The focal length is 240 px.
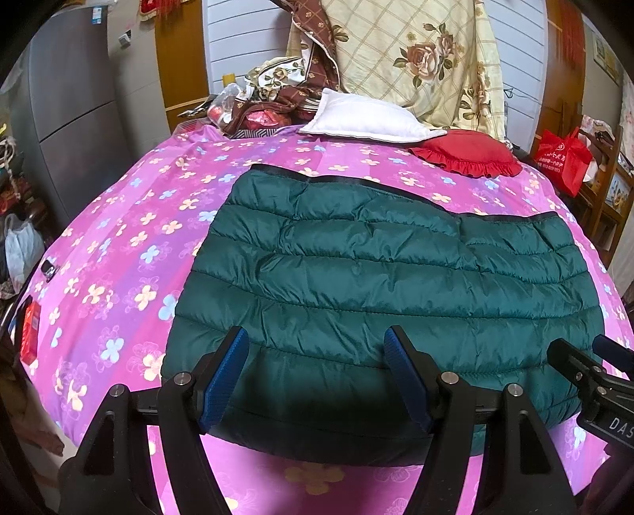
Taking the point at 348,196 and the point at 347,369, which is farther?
the point at 348,196

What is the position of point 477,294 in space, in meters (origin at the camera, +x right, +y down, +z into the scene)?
(0.117, 0.021, 0.150)

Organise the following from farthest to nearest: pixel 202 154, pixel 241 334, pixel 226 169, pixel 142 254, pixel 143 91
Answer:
1. pixel 143 91
2. pixel 202 154
3. pixel 226 169
4. pixel 142 254
5. pixel 241 334

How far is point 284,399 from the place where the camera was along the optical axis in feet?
0.42

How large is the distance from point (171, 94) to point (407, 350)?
1.59 meters

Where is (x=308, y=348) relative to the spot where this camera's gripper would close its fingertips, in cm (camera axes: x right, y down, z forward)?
(-0.6, 1.7, 1.6)

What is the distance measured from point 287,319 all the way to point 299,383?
1.75 inches

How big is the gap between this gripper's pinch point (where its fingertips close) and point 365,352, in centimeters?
3.7

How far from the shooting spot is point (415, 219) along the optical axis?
20.1cm

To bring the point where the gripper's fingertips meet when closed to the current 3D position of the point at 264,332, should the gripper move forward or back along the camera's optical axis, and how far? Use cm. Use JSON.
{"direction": "forward", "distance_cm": 2.5}

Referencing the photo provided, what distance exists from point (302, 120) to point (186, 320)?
904 millimetres

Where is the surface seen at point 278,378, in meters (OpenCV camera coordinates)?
(-0.024, 0.068, 0.135)

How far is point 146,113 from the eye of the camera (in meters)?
1.06

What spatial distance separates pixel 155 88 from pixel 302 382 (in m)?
1.70

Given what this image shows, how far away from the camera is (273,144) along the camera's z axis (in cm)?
64.1

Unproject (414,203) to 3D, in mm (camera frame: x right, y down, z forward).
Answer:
(94, -61, 217)

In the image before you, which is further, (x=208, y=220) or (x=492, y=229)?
(x=208, y=220)

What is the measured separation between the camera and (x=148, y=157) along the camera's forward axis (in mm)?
597

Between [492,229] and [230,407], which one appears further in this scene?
[492,229]

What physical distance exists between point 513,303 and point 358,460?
6.41 inches

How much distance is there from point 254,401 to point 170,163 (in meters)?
0.69

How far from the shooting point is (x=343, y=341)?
14.6 cm

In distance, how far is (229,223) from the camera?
21.7cm

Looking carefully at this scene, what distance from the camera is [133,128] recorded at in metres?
1.12

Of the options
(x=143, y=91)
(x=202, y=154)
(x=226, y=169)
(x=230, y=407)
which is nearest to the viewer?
(x=230, y=407)

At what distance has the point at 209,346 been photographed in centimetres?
14.5

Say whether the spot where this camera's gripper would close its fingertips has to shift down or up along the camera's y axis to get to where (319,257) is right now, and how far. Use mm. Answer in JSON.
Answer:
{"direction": "up", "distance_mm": 42}
